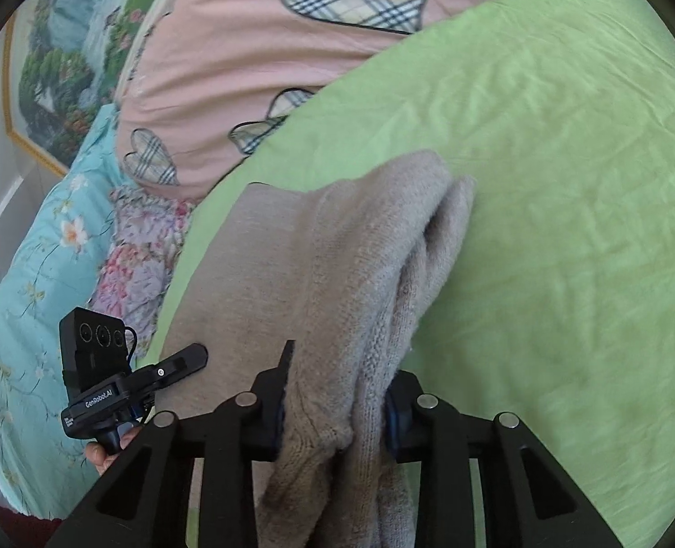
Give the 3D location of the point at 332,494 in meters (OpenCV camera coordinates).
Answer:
(-0.001, 0.078, 0.074)

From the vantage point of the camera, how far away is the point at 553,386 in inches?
3.34

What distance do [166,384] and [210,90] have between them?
1.507 feet

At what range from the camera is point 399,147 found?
241 mm

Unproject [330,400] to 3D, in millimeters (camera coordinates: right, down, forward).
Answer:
(-2, 40, 80)

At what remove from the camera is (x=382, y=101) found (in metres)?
0.28

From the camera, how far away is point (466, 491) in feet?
0.14

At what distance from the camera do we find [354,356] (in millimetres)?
85

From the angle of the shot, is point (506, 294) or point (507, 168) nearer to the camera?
point (506, 294)

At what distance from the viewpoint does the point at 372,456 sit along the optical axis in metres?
0.07

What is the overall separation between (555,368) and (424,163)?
12.1 centimetres

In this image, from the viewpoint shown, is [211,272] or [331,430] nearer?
[331,430]

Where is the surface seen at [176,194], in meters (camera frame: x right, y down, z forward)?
(-0.426, -0.213, 0.616)

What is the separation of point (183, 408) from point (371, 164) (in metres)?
0.27

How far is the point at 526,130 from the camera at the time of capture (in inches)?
5.64

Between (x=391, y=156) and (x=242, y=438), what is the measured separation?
25.6 centimetres

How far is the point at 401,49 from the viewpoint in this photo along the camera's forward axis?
0.881 ft

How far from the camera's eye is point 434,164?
131 mm

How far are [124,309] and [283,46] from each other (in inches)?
26.26

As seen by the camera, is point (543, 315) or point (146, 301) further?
point (146, 301)

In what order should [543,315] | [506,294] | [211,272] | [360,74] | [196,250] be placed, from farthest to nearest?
[196,250] > [360,74] > [211,272] > [506,294] > [543,315]

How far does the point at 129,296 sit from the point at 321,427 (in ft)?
2.29

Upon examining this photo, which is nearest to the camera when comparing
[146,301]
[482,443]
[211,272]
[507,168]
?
[482,443]
